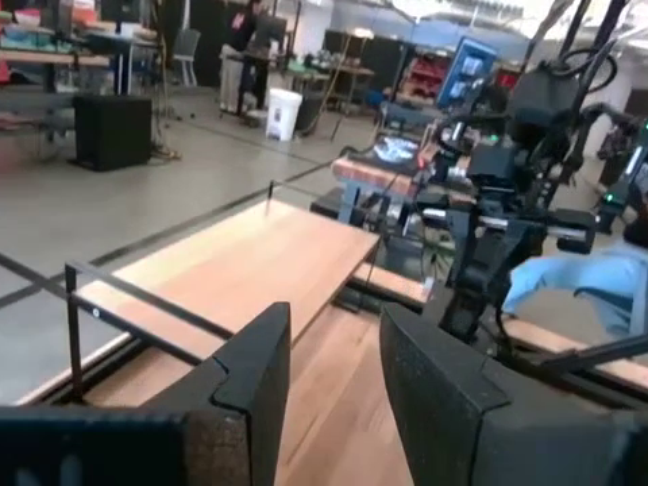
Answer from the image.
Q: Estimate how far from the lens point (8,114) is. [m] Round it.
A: I'd say 3.5 metres.
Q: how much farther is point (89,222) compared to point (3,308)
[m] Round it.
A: 0.9 metres farther.
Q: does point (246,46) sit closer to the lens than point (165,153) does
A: No
